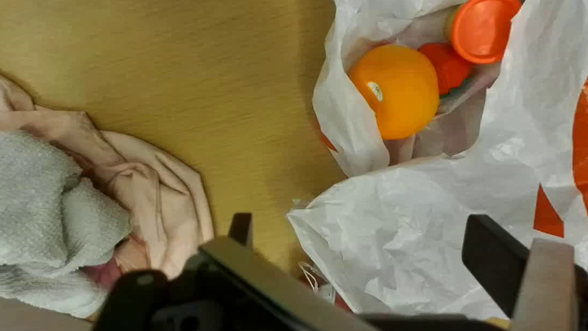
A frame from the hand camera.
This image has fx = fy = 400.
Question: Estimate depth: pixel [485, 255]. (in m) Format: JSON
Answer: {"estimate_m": 0.147}

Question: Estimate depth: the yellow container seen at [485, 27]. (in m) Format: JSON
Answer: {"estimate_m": 0.305}

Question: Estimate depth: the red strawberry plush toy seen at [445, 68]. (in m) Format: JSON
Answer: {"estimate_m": 0.337}

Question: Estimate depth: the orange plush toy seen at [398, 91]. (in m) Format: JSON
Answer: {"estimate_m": 0.312}

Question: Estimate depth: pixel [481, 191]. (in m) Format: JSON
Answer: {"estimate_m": 0.322}

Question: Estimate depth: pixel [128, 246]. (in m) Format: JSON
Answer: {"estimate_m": 0.429}

